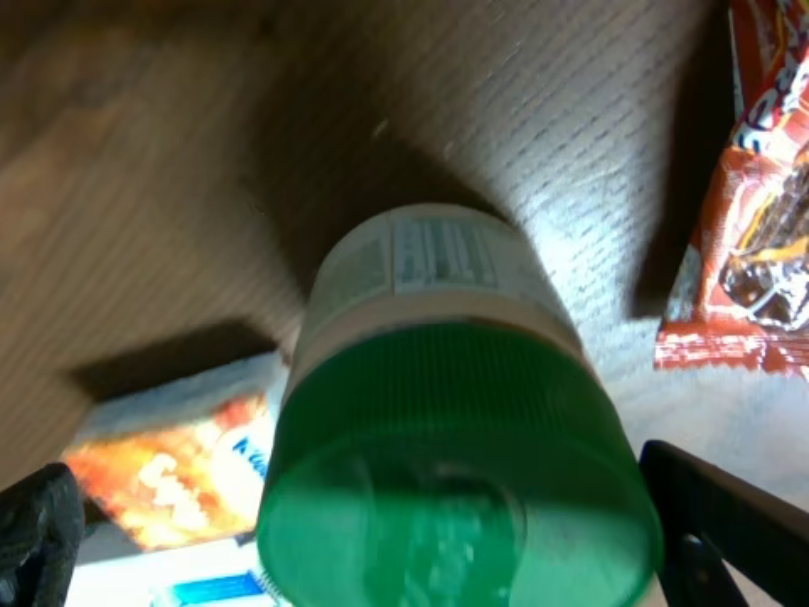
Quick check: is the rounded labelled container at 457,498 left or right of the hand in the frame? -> right
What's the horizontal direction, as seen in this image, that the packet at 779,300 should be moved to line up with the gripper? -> left
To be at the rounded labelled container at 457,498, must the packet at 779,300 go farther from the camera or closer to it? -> closer
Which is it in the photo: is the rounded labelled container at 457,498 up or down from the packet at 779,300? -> down
